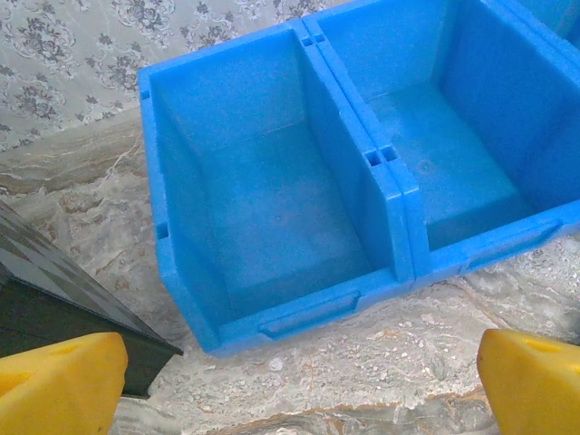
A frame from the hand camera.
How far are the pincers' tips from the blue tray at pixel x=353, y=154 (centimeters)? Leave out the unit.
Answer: 18.1
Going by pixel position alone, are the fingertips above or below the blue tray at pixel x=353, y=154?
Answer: below
